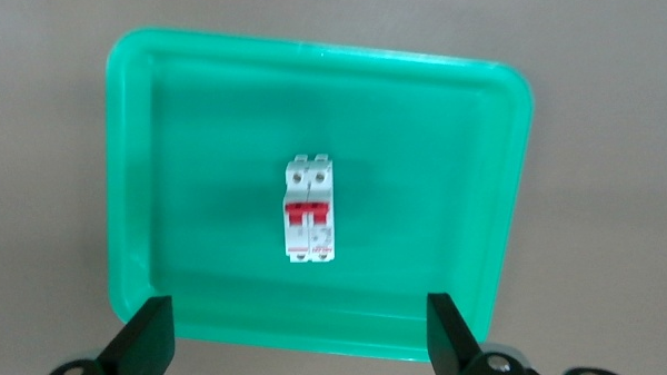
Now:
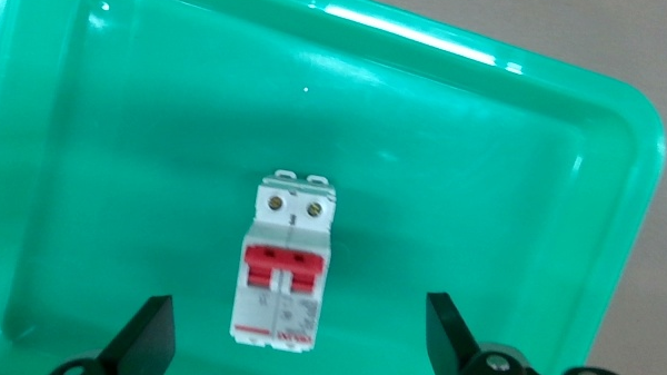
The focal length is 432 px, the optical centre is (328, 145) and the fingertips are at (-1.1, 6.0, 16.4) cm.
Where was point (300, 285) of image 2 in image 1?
[319, 220]
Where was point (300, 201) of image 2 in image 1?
[311, 174]
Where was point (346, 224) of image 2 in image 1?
[343, 181]
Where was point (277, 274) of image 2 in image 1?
[305, 217]
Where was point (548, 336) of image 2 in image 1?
[483, 228]
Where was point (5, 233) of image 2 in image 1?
[140, 225]
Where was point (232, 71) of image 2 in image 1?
[255, 100]
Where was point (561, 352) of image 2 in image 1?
[490, 236]
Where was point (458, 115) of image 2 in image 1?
[403, 100]
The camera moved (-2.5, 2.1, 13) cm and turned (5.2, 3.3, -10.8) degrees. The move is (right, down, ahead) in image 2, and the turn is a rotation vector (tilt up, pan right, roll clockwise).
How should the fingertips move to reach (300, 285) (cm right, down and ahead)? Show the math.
Match in image 1: (319, 220)
Lens distortion: small
With the camera's turn undone = (319, 220) rotated by (-5.2, -3.3, 10.8) degrees = (276, 256)
Parallax in y = 256 - 285 = -29 px
Pixels from centre = 256 - 145 = 111 px
Depth = (focal length · move down - pixels from centre · move ahead) / parallax = (432 · 2.1 - 111 · 13) / (-29) = (907.2 - 1443) / (-29) = -535.8 / (-29) = 18.5 cm
Right of the camera = (x - centre x) · depth / focal length = (300 - 328) · 18.5 / 432 = -1.2 cm
Down from the camera = (y - centre y) · depth / focal length = (285 - 145) · 18.5 / 432 = 6.0 cm
From the fingertips = (right, down, depth) - fingertips = (-1.2, 6.0, 18.5) - (-1.1, 6.0, 16.4) = (-0.1, 0.0, 2.1) cm
Between the fingers? no
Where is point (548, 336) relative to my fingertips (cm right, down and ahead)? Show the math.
Match in image 1: (483, 228)
Lens distortion: small
With the camera's turn undone = (483, 228) rotated by (-5.2, -3.3, 10.8) degrees = (437, 293)
Parallax in x = 437 - 548 = -111 px
Pixels from centre = 437 - 328 = 109 px
Depth = (focal length · move right - pixels from centre · move ahead) / parallax = (432 · (-2.5) - 109 · 13) / (-111) = (-1080 - 1417) / (-111) = -2497 / (-111) = 22.5 cm
Right of the camera ≈ 11.6 cm
Down from the camera ≈ 10.1 cm
From the fingertips = (right, down, depth) - fingertips = (11.6, 10.1, 22.5) - (-1.1, 6.0, 16.4) = (12.7, 4.1, 6.1) cm
Between the fingers? no
